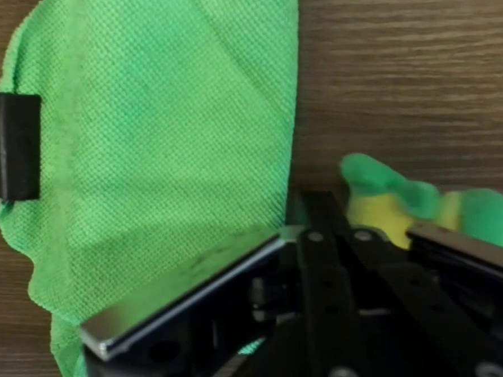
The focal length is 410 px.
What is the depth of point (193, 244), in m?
0.182
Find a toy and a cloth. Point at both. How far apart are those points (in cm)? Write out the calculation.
Toy: pixel (423, 199), depth ≈ 15.3 cm
Cloth: pixel (160, 128), depth ≈ 17.1 cm
Offset across the image ≈ 10.5 cm
Depth offset = 17.1 - 15.3 = 1.8 cm
Total distance = sqrt(offset across the image^2 + depth offset^2) = sqrt(10.5^2 + 1.8^2) = 10.7 cm
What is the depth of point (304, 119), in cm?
18.2
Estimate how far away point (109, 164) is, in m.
0.168
